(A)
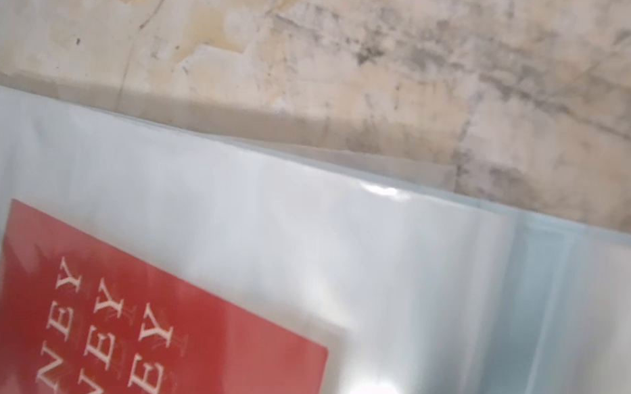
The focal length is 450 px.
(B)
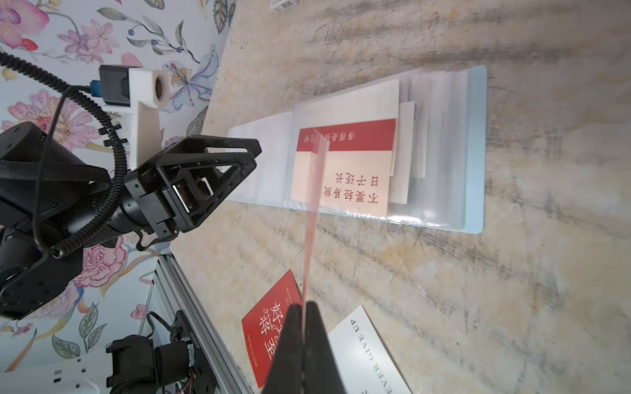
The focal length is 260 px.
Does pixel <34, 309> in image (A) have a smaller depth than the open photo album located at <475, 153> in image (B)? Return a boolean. True
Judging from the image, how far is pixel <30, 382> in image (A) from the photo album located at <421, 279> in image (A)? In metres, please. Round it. Approx. 0.14 m.
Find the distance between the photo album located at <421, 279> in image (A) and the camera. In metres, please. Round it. Approx. 0.09 m.
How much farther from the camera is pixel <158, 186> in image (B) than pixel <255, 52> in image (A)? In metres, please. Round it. 0.08 m.
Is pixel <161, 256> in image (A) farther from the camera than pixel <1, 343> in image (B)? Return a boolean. False
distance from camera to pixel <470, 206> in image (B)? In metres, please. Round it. Approx. 0.24 m.
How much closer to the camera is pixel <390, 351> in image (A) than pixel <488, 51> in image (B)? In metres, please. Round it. 0.15 m.
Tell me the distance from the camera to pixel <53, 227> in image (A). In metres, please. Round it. Approx. 0.17 m.
